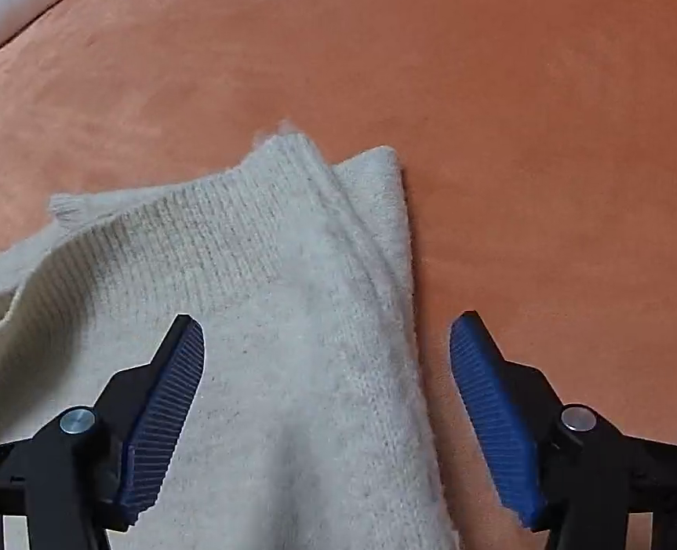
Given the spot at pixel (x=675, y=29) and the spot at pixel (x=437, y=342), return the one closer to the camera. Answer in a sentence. Of the spot at pixel (x=675, y=29) and the spot at pixel (x=437, y=342), the one in front from the camera's view is the spot at pixel (x=437, y=342).
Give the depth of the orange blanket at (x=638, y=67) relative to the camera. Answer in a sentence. As far as I can tell, the orange blanket at (x=638, y=67) is 215 millimetres from the camera.
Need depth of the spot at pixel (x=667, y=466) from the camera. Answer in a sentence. From where the picture was taken, the spot at pixel (x=667, y=466) is about 69 millimetres away.
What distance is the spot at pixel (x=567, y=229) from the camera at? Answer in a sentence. The estimated depth of the spot at pixel (x=567, y=229) from the camera is 190 millimetres.
